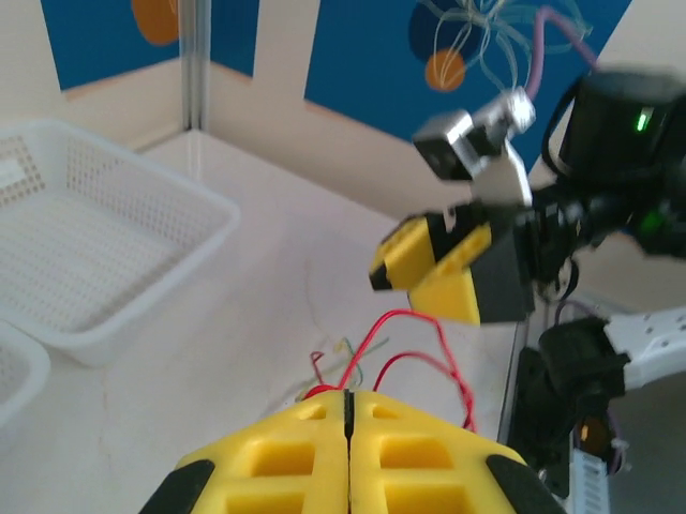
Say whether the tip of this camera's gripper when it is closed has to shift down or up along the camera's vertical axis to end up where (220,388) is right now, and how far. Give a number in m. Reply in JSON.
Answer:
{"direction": "down", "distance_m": 0.111}

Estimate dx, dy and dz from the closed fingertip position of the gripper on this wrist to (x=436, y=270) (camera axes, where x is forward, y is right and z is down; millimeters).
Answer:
(159, 54, -27)

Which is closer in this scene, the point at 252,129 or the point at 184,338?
the point at 184,338

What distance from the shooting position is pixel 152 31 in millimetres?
706

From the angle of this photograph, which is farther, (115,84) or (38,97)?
(115,84)

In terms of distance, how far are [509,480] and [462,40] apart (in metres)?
0.677

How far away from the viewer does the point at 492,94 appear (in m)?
0.641

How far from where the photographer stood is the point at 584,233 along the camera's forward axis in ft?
0.978

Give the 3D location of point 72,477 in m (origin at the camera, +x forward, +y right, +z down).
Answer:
(0.371, -0.241, 0.196)

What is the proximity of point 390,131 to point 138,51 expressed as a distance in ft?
1.455

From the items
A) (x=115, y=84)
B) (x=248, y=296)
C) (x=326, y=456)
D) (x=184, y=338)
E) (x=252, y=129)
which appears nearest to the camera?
(x=326, y=456)

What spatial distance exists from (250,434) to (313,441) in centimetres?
1.1

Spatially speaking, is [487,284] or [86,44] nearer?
[487,284]

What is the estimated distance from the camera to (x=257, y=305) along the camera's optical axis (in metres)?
0.561

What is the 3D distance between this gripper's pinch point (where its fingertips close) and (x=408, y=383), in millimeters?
454

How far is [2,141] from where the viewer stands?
543mm

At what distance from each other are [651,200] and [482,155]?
0.458ft

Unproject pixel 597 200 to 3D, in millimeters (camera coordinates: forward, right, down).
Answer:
(299, 182, -40)

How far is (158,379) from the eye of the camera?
45.4 centimetres

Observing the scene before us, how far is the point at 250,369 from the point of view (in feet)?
1.605

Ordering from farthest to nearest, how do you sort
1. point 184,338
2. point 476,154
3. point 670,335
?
point 184,338 > point 670,335 > point 476,154

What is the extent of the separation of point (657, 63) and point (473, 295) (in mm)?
528

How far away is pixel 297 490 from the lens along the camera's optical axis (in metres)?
0.059

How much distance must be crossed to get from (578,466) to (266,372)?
0.383m

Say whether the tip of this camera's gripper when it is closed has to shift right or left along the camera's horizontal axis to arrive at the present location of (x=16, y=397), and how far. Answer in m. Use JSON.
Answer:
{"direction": "left", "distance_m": 0.247}

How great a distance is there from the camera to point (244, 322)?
53.6 centimetres

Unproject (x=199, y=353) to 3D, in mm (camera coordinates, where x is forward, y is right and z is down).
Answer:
(488, -167, 113)
